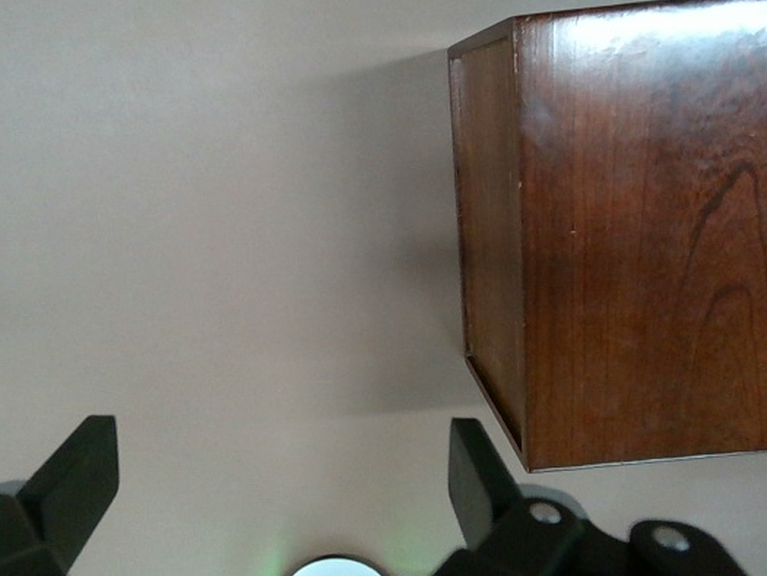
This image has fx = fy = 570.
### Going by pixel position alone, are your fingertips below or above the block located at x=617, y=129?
below

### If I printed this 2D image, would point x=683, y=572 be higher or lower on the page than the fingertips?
lower

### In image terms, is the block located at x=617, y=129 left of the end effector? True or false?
false

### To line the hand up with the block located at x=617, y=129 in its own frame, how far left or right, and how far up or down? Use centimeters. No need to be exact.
right 22; up 11

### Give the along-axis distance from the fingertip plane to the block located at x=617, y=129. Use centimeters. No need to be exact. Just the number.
24

